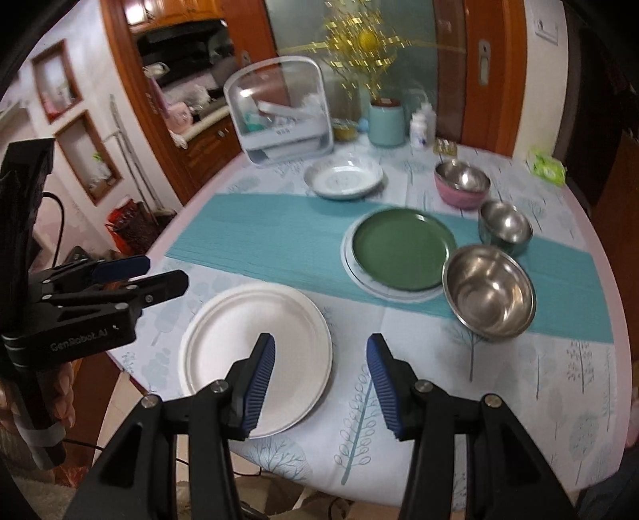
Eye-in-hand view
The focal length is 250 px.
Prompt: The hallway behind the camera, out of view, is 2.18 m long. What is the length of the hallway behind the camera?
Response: 2.18 m

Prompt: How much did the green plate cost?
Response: The photo can't show what the green plate cost, so I can't tell.

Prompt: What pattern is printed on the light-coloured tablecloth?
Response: It is printed with trees and leafy branches.

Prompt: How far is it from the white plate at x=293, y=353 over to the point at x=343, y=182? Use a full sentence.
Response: The white plate at x=293, y=353 and the point at x=343, y=182 sit about 39.6 cm from each other.

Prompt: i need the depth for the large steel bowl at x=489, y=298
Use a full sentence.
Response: From the viewpoint of this photo, the large steel bowl at x=489, y=298 is 30.9 cm away.

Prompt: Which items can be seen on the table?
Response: The table holds plates, metal bowls, a dish rack with a clear lid, a teal canister, white bottles and a gold decoration.

